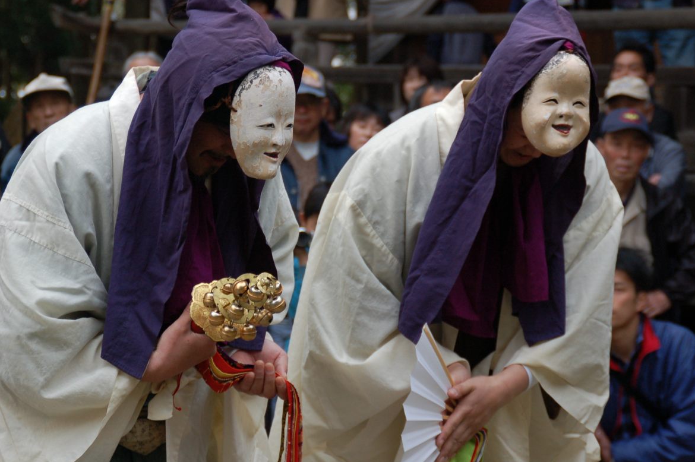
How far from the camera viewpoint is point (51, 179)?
2283mm

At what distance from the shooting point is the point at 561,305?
2800 millimetres

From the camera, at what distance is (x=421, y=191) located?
2.76 meters

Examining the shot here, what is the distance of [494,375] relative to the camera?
2.78m

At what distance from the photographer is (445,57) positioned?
24.4ft

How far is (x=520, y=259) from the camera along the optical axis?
8.95 ft

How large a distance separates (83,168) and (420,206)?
2.92 ft

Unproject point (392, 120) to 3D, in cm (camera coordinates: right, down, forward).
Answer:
(28, -68, 647)

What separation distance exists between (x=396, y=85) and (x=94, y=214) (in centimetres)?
540

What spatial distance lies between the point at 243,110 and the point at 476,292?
0.89 meters

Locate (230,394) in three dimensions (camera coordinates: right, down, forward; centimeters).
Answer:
(-29, 41, 268)

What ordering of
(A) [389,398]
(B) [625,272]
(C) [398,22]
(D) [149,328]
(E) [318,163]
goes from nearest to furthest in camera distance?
(D) [149,328], (A) [389,398], (B) [625,272], (E) [318,163], (C) [398,22]

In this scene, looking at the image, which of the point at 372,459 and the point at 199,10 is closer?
the point at 199,10

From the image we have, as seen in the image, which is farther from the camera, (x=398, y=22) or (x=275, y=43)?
(x=398, y=22)

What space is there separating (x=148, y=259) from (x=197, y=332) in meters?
0.19

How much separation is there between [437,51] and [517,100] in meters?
5.03

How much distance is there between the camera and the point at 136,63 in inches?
243

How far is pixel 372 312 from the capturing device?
8.99 feet

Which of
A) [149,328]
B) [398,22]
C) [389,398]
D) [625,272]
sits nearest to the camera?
[149,328]

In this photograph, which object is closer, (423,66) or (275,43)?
(275,43)

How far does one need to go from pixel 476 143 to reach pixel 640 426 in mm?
1853

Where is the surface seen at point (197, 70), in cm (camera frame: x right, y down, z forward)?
(-31, -33, 220)

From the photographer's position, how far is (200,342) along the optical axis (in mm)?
2264
